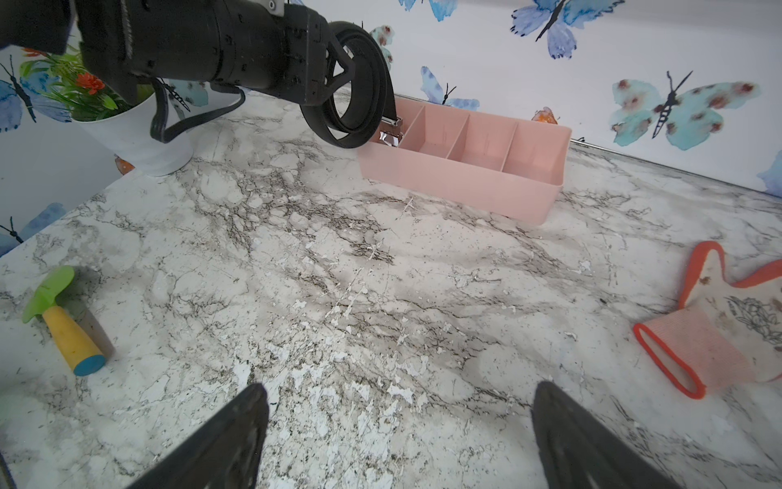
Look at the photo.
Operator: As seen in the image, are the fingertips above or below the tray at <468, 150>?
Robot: below
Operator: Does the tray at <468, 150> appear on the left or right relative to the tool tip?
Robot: right
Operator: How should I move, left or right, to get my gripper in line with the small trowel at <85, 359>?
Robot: left
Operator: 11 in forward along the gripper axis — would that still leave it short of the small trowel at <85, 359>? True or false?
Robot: false
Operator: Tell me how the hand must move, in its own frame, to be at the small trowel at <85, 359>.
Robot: left by 33.9 cm, down by 15.2 cm, forward by 14.9 cm
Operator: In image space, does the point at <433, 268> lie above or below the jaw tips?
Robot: above
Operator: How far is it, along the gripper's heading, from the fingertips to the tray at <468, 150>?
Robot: 40.5 cm
